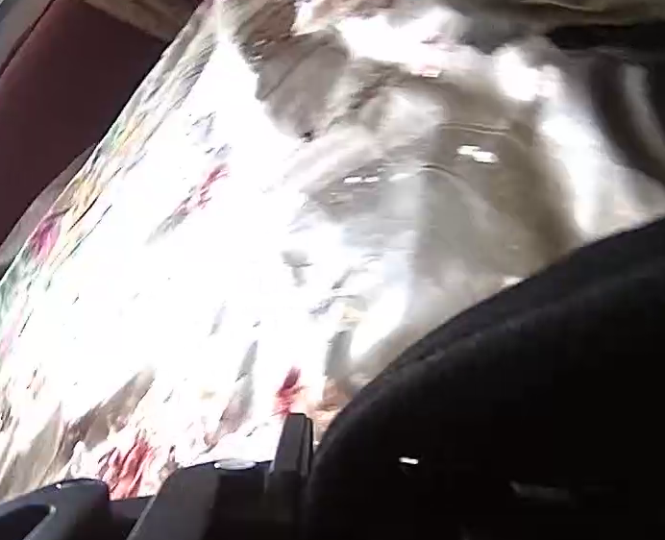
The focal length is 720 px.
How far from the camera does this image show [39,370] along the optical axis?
698 mm

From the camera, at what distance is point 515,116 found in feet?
1.008

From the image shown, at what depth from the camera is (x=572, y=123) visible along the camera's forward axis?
0.892 feet

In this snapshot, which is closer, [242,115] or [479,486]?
[479,486]

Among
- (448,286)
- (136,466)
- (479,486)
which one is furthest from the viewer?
(136,466)

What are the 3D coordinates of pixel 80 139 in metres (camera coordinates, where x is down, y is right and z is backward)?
(-0.378, -0.733, -1.970)

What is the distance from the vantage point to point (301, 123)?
510 mm

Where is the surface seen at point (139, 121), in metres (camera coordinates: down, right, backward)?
(-0.209, -0.271, -0.969)

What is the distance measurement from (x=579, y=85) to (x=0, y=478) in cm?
61.7

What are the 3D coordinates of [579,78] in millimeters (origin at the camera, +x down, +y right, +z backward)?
(-81, 104, -282)

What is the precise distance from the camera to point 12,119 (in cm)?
192.2

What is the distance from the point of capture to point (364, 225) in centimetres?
35.4

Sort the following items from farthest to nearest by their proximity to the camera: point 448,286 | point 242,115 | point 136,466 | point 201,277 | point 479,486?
1. point 242,115
2. point 201,277
3. point 136,466
4. point 448,286
5. point 479,486

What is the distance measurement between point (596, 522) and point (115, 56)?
2075 mm

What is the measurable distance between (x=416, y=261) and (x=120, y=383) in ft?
0.931

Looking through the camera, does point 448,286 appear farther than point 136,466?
No

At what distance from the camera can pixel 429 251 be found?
0.298 metres

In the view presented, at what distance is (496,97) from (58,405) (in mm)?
458

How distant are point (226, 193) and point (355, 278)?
24.5 cm

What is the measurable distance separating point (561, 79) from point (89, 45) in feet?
6.219

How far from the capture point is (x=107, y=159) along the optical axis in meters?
1.037

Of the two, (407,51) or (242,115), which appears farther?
(242,115)

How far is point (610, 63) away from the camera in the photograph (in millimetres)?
270
